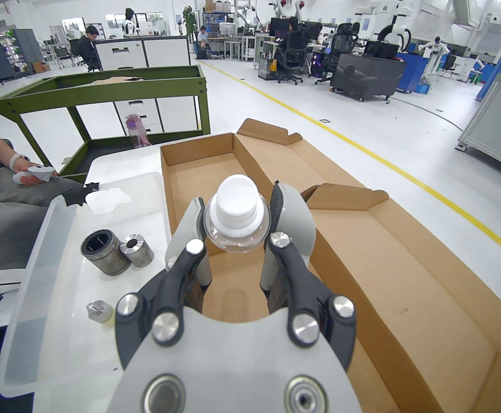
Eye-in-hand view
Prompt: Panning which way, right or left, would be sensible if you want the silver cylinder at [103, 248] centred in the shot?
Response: left

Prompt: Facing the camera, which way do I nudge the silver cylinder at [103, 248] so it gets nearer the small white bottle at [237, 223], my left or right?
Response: left

